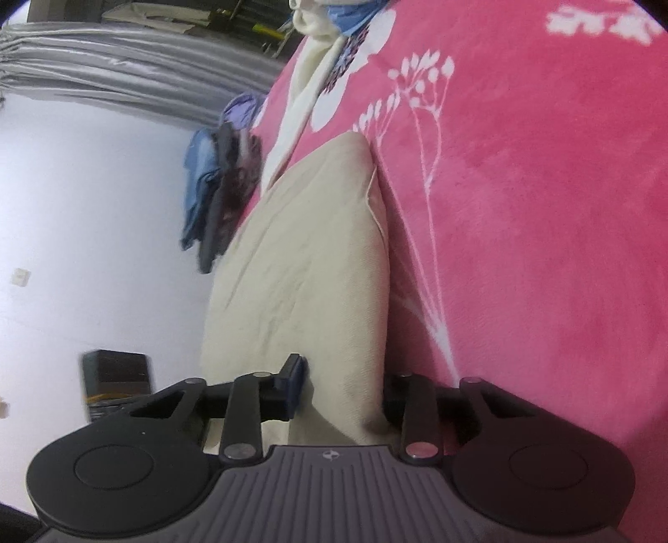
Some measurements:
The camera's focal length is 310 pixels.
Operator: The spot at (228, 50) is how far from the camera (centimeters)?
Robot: 125.1cm.
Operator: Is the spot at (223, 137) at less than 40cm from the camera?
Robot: No.
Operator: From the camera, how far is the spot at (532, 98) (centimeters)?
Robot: About 9.3cm from the camera.
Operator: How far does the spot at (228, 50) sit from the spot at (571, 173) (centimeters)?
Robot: My estimate is 180.7cm.
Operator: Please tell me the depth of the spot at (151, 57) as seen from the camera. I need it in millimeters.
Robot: Estimated at 1137mm.
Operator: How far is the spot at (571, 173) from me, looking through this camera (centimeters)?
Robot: Its depth is about 7.8cm.
